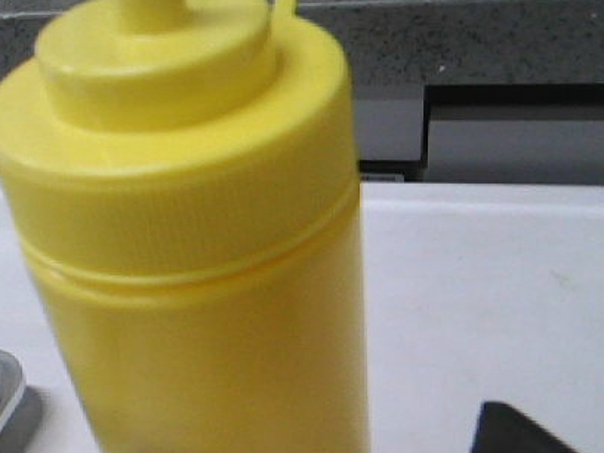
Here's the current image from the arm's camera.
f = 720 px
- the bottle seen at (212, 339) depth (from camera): 0.109 meters
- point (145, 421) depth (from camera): 0.118 meters
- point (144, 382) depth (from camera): 0.112 meters
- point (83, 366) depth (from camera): 0.114 meters
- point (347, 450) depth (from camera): 0.151 meters
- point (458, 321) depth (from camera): 0.287 meters
